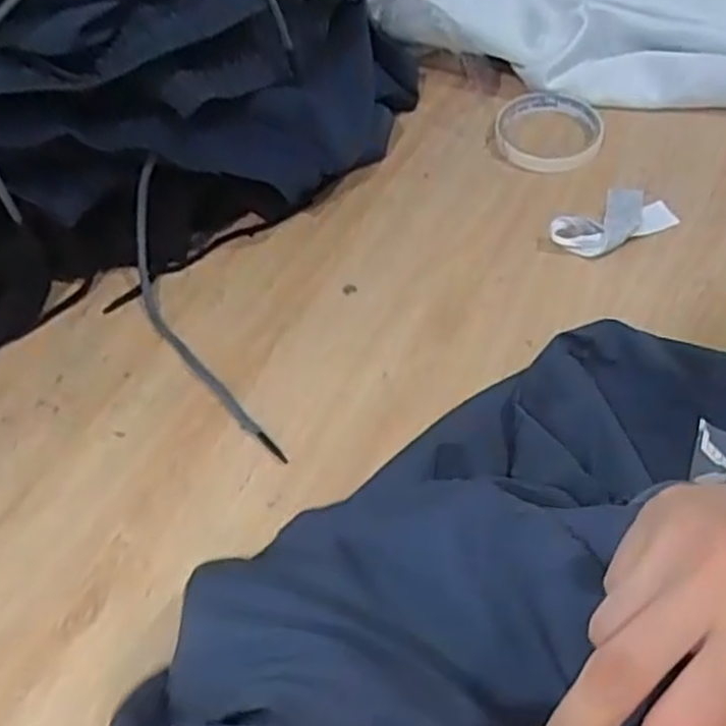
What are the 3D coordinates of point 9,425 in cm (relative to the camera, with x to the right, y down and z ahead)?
(-21.2, 4.3, 51.7)

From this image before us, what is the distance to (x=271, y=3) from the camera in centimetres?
52.7

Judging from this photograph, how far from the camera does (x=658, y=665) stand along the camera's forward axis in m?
0.20

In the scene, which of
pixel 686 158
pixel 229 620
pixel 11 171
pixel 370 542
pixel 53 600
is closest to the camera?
pixel 229 620

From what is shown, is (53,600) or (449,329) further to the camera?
(449,329)

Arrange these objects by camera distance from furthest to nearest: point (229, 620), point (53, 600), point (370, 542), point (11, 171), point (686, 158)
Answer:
point (686, 158) → point (11, 171) → point (53, 600) → point (370, 542) → point (229, 620)

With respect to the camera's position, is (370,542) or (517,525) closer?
(517,525)

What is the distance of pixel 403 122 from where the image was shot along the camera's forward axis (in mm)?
666

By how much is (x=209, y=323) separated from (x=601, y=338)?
0.859ft

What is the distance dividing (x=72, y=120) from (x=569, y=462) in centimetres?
35.1

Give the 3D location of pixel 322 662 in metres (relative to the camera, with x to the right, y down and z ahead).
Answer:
(-0.013, 0.106, 0.265)

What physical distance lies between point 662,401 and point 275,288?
0.902ft

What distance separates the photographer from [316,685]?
0.25m

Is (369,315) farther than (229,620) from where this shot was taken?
Yes

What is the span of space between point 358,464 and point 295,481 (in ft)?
0.13

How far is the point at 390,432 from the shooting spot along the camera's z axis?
47.9 centimetres

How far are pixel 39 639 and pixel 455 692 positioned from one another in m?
0.26

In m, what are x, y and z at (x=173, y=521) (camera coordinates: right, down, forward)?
(-0.106, 0.095, 0.463)

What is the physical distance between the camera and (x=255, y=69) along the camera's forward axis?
1.786ft

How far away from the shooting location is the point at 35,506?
481 millimetres

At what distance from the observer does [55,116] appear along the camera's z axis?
49.4cm

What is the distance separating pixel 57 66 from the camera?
50.8 centimetres

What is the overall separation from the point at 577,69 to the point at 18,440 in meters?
0.52
